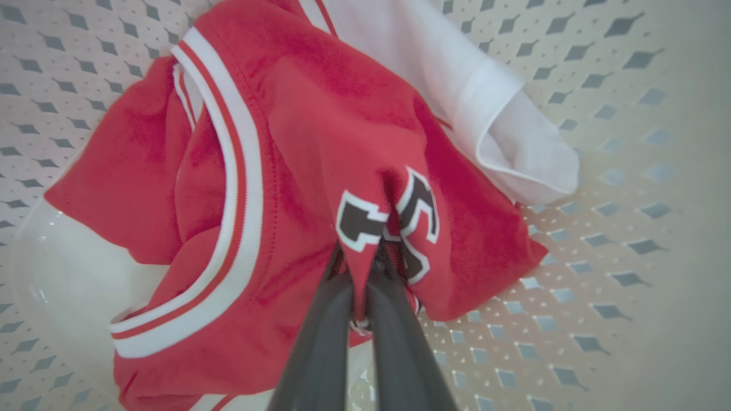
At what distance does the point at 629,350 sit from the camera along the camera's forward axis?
3.02 inches

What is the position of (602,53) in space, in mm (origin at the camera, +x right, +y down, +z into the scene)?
(84, -58, 94)

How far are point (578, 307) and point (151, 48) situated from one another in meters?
0.242

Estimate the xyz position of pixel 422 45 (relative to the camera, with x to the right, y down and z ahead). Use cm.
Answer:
(2.5, -7.5, 11.9)

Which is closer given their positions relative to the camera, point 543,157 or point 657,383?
point 657,383

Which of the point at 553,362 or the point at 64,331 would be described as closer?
the point at 553,362

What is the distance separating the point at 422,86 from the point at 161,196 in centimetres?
15.6

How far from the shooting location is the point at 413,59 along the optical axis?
0.126 m

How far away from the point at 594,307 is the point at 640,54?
0.281 feet

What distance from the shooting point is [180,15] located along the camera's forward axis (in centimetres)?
14.8

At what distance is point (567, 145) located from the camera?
0.117 meters

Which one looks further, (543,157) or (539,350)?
(543,157)

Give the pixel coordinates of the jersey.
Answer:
(320,142)

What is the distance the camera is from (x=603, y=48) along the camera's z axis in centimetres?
9.3

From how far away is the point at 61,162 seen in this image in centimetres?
15.6

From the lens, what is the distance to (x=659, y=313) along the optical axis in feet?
0.249

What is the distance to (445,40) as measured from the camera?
11.3 centimetres

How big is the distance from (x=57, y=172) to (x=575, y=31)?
0.274 metres
